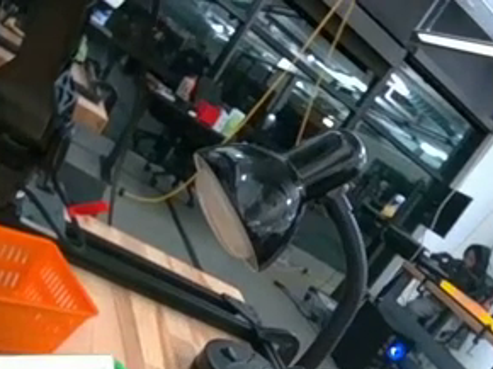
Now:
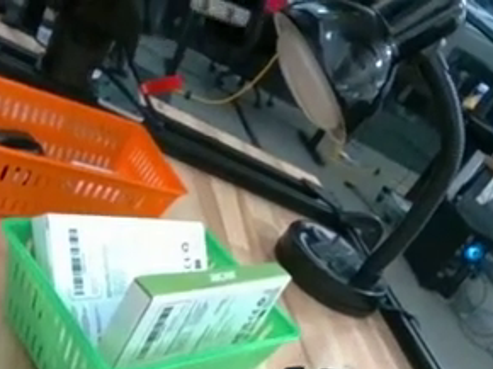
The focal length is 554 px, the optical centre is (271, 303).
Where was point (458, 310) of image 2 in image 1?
out of view
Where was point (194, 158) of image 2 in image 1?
[113, 275]
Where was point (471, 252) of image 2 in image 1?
[393, 351]
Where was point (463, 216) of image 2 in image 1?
[384, 317]
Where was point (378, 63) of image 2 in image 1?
[288, 201]
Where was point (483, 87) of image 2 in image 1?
[400, 198]
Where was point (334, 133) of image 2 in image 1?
[247, 260]
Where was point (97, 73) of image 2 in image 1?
[21, 194]
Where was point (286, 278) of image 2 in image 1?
out of view
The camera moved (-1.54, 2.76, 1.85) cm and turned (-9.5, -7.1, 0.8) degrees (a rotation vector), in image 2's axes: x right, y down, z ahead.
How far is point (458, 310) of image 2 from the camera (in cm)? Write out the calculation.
In image 1: out of view, so can't triangulate
Depth by eye: about 345.1 cm
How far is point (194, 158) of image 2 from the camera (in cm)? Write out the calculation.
In image 1: (113, 275)
Lens distortion: small
Without the rotation = (113, 275) rotated by (9.5, 7.1, -0.8) degrees = (182, 185)
Shift in y = 185 - 158 = 27 px
Pixels from centre = 185 - 303 = -118 px
Depth = (focal length * move down - pixels from centre * move ahead) / shift = (554 * 2.76 - (-118) * 1.85) / 27 = (1529.04 - (-218.3)) / 27 = 1747.34 / 27 = 64.7 cm
